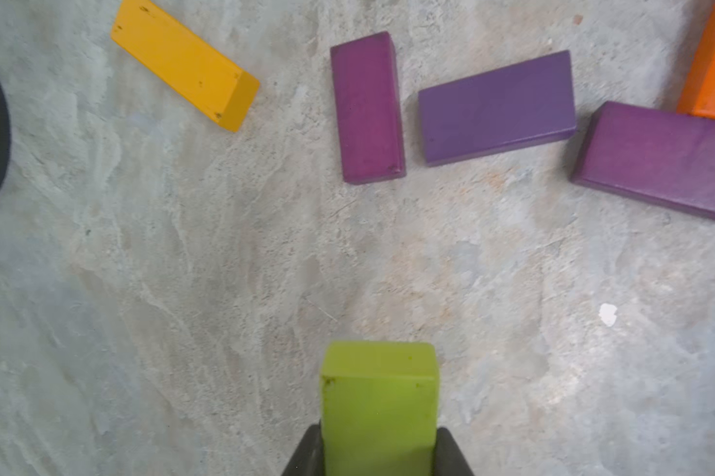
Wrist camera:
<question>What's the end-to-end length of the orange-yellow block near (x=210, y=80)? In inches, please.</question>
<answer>around 3.4 inches</answer>
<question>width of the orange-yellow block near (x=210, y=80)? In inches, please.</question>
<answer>around 1.1 inches</answer>
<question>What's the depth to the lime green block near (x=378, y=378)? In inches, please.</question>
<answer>around 2.9 inches</answer>
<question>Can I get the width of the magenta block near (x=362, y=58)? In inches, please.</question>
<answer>around 1.1 inches</answer>
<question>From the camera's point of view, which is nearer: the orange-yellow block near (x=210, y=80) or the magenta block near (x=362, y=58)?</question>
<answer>the magenta block</answer>
